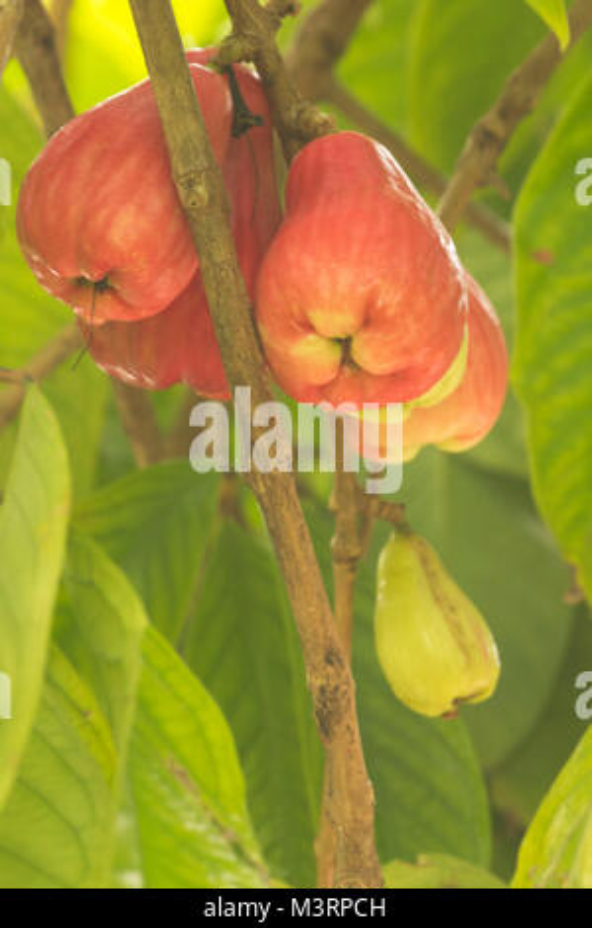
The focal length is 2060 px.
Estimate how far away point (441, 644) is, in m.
0.492
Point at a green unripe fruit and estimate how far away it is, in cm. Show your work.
Pixel: (431, 632)
Edges: (393, 536), (454, 713)
Size in the image = √((454 - 393)² + (713 - 536)²) = 187 px
Physical size ≈ 4.5 cm
Depth = focal length × physical size / size in the image = 2060 × 4.5 / 187 = 49.6 cm
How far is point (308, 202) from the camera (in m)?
0.451
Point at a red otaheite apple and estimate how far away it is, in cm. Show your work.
Pixel: (188, 314)
Edges: (148, 386), (259, 81)
Size in the image = √((259 - 148)² + (386 - 81)²) = 325 px
Physical size ≈ 7.6 cm
Depth = focal length × physical size / size in the image = 2060 × 7.6 / 325 = 48.2 cm
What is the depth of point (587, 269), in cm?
56.2
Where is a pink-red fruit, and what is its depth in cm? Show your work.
Pixel: (358, 281)
Edges: (344, 133), (370, 401)
Size in the image = √((370 - 344)² + (401 - 133)²) = 269 px
Physical size ≈ 5.9 cm
Depth = focal length × physical size / size in the image = 2060 × 5.9 / 269 = 45.2 cm
